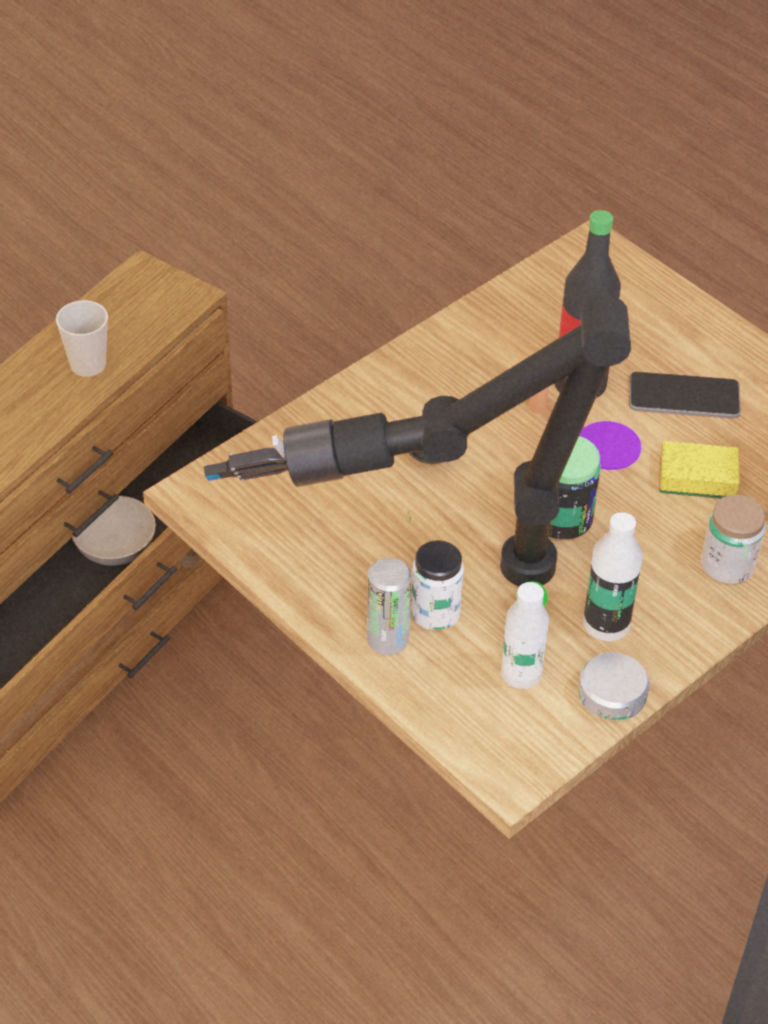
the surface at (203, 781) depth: 11.2 feet
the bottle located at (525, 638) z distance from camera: 7.7 feet
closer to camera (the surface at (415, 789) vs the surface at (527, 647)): the surface at (527, 647)
